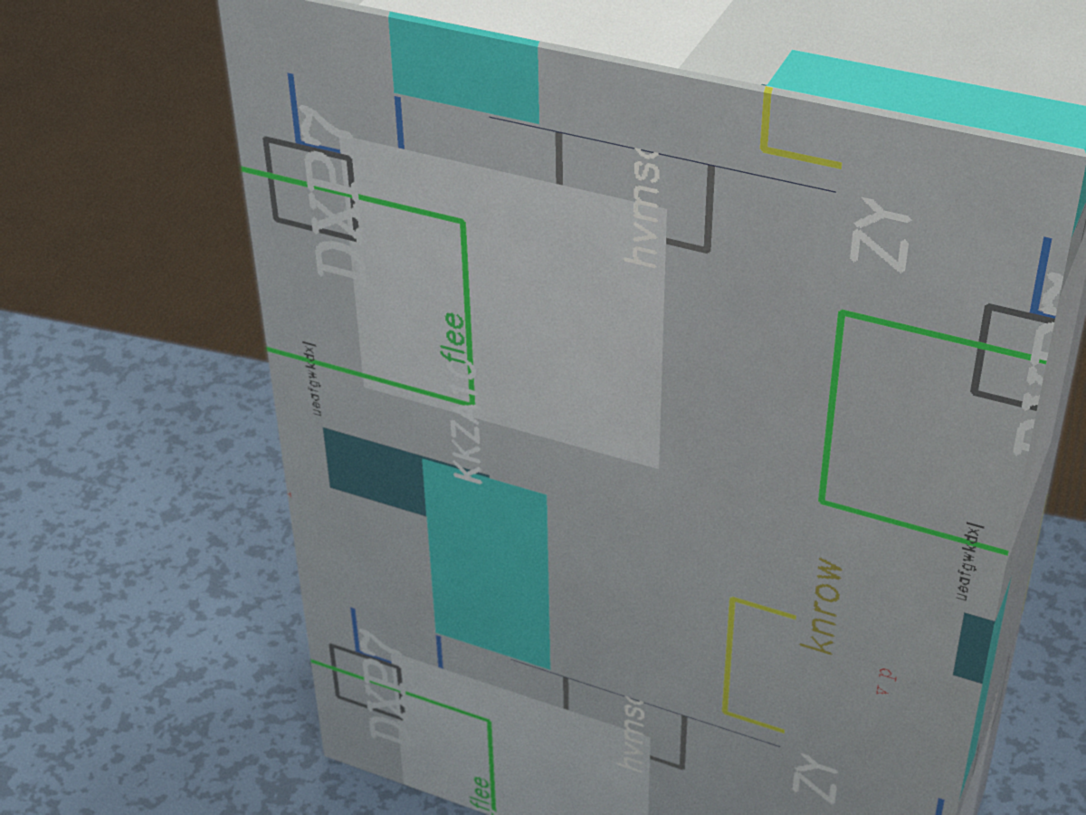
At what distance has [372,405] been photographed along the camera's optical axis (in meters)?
0.390

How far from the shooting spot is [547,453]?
0.376 m

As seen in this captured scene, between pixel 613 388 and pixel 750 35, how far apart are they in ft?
0.251

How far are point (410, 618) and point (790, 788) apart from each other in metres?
0.096

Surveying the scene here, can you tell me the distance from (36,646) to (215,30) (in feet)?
6.598

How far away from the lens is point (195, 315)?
1.918m

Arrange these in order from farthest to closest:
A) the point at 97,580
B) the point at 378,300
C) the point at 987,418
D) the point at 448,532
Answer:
the point at 97,580 > the point at 448,532 > the point at 378,300 > the point at 987,418

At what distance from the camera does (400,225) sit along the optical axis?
1.167 ft

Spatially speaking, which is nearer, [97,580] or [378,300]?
[378,300]

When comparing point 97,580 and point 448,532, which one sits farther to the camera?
point 97,580

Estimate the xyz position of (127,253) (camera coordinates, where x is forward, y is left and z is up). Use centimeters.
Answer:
(201.1, 46.0, 17.1)

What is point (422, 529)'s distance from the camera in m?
0.407

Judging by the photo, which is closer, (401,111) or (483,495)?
(401,111)

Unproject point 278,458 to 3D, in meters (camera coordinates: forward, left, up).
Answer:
(0.573, 0.083, -0.016)

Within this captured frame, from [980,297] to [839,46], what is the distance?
1.95 inches

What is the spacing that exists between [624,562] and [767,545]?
3.5 cm

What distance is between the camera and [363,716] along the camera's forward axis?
46.0cm

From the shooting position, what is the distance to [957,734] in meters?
0.374

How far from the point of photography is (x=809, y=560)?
36.3cm

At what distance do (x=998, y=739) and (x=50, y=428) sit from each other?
309 mm

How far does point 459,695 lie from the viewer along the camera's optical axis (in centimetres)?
43.7

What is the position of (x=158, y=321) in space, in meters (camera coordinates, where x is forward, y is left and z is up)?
(1.910, 0.404, 0.090)

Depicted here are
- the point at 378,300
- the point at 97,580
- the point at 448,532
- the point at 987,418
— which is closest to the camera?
the point at 987,418
